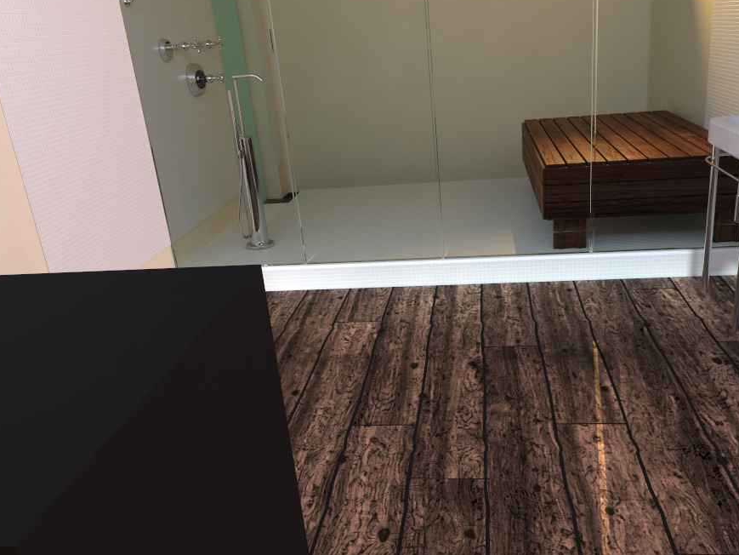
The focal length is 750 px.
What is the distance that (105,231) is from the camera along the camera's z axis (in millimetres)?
3119

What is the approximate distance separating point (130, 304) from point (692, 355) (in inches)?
82.7

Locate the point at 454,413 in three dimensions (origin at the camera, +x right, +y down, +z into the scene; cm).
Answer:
(28, 44, 244)

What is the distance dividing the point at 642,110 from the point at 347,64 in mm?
1293

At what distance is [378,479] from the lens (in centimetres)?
212

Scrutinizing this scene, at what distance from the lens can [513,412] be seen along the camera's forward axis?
7.93ft

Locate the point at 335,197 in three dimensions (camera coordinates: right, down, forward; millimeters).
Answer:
(-161, -376, 3573)

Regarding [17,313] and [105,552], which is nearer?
[105,552]

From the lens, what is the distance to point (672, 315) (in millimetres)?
3056

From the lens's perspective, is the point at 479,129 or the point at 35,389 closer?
the point at 35,389

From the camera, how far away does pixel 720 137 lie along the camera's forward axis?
2776 mm

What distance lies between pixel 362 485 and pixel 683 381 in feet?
3.82

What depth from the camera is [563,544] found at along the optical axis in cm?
181

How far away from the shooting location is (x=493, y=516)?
6.33 ft

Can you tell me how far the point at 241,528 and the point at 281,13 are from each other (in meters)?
2.57

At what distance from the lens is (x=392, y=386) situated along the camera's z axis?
266cm

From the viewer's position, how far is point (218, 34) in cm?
338

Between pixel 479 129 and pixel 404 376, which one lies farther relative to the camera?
pixel 479 129

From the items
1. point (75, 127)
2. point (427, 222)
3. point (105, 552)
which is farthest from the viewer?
point (427, 222)

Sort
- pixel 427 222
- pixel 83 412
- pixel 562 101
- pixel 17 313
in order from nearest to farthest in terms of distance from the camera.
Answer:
1. pixel 83 412
2. pixel 17 313
3. pixel 562 101
4. pixel 427 222

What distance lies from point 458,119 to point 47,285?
2274 mm

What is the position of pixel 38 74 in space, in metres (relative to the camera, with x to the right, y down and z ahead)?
(-1.19, -0.73, 2.72)

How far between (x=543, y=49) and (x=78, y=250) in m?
2.08
